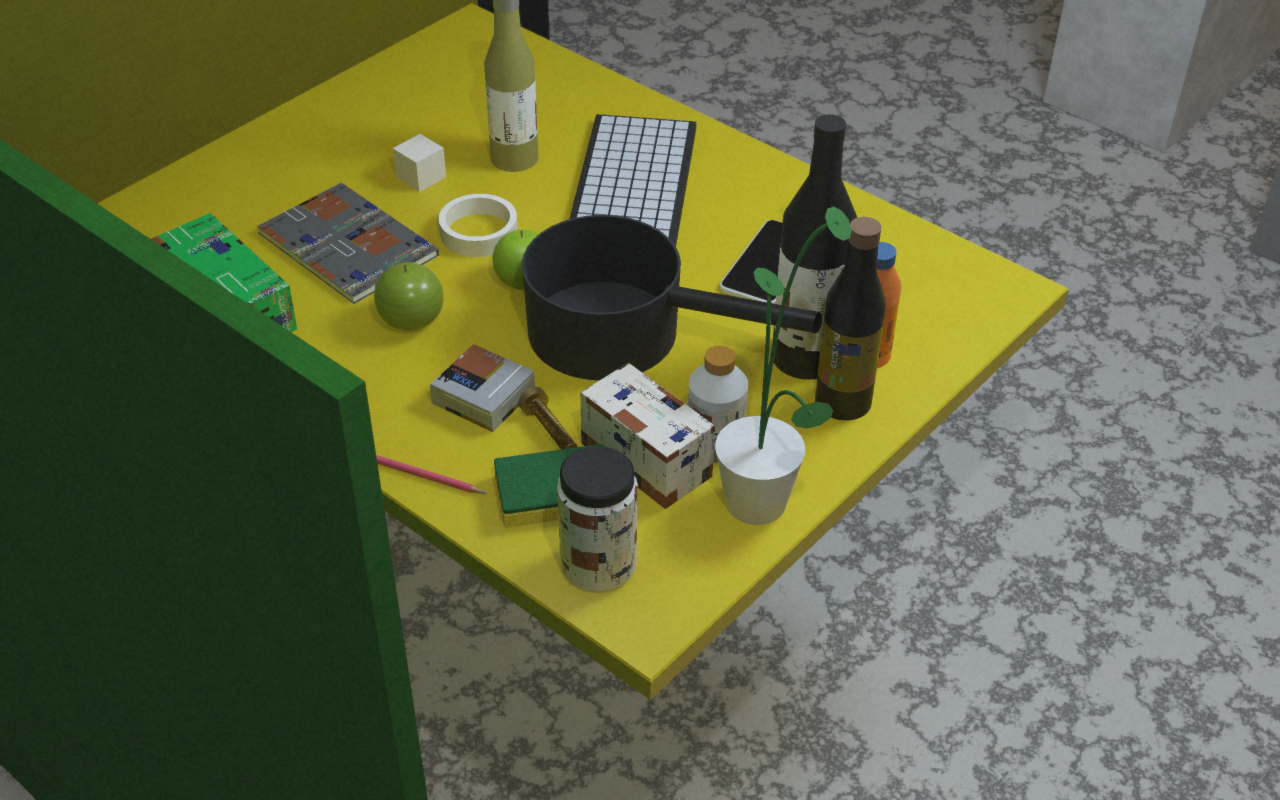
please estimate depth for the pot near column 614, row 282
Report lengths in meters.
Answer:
1.84
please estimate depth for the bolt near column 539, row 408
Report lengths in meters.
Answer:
1.67
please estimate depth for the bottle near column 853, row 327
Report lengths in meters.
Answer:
1.60
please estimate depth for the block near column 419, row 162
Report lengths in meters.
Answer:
1.95
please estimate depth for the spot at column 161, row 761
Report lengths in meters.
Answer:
1.59
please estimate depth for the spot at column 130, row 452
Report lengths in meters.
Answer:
1.17
